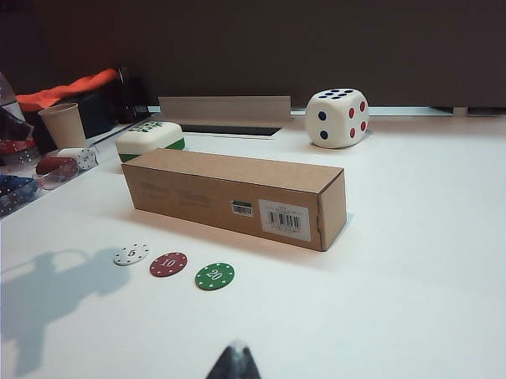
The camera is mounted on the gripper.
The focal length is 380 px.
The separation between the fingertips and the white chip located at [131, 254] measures 36.6cm.
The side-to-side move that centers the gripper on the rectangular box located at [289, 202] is 2.0cm right.
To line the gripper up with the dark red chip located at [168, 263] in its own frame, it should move 10.6cm left and 18.6cm down.
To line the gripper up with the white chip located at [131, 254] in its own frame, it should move 15.6cm left and 19.5cm down.
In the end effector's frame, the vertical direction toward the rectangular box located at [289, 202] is down.
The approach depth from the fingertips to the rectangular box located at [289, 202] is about 26.1cm.
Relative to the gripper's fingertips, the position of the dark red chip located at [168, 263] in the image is higher.
